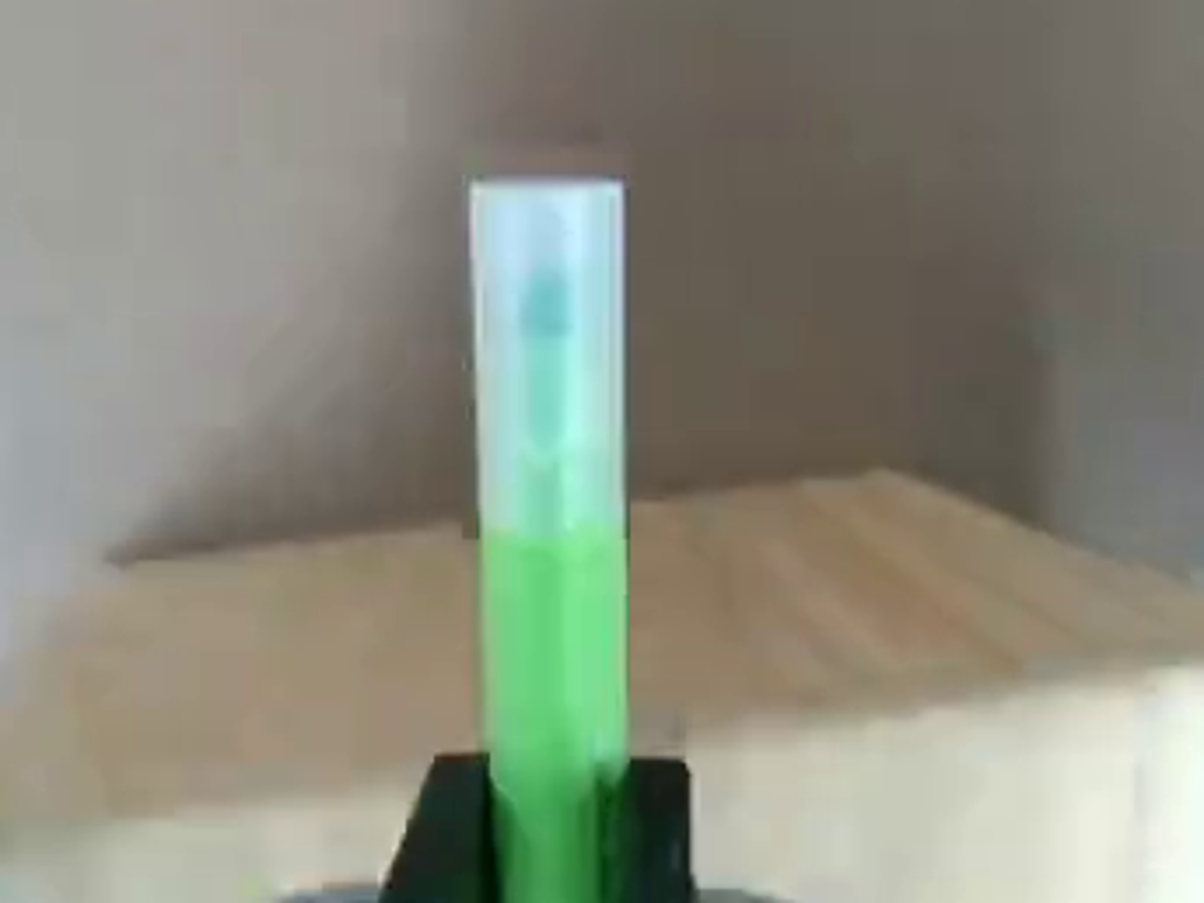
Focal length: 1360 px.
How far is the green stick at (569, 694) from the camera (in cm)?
14.2
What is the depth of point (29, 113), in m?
0.393
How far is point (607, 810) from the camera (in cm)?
14.3
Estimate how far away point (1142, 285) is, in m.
0.465
